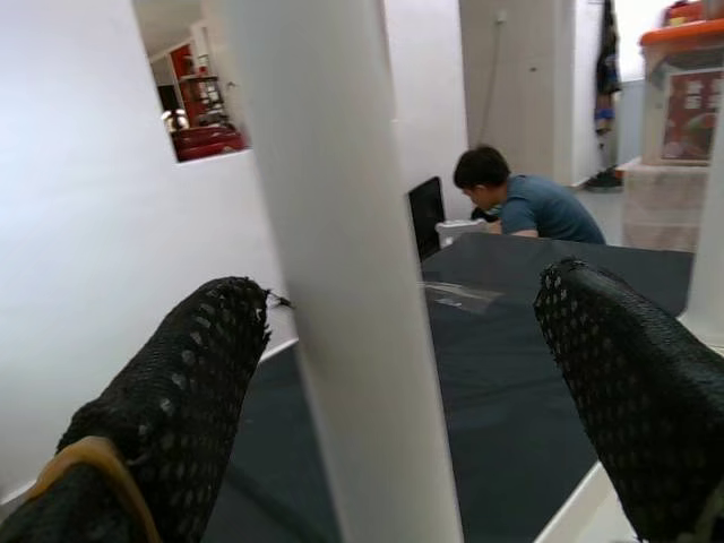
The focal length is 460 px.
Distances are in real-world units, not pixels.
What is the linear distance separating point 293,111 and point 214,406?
0.170 ft

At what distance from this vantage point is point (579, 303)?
8.0cm

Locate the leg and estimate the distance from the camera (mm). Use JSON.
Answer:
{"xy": [341, 259], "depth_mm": 90}

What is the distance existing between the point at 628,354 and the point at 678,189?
0.99 metres

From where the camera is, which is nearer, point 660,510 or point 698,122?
point 660,510

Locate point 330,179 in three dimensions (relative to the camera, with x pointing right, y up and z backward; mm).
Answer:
(-6, 15, -86)

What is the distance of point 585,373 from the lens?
7.6cm

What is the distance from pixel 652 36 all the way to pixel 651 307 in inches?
41.32

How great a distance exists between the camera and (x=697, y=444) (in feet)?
0.18

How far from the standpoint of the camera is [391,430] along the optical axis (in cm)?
10.0

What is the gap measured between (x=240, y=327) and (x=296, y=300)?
0.054 ft

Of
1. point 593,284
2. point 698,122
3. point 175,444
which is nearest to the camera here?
point 175,444

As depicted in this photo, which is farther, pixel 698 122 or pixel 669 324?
pixel 698 122

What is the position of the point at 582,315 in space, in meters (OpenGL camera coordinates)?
(0.038, -0.009, -0.080)

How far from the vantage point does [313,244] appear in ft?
0.30

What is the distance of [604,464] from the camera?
0.07m

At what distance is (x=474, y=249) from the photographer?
74.8 cm

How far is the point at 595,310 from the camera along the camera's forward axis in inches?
3.03
